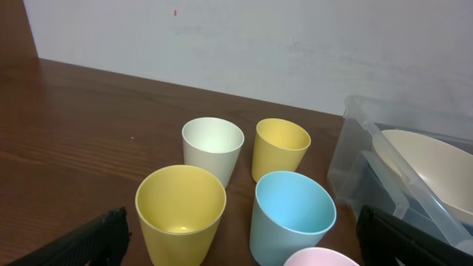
With y measured upward from the image's bottom edge, which of the blue cup at 294,210 or the yellow cup at 283,139 comes first when sorting by y ascending?
the blue cup
If the gripper moves left in the camera's view, relative to the blue cup at 294,210 is it heading away from it or toward it?
away from it
Measuring the gap starting at the gripper and ending at the yellow cup at 283,139, which direction would the ruler point, from the camera's view, left or right?
right
Could the gripper sweep through the whole left half of the photo and hit the pink cup at 314,254?
no
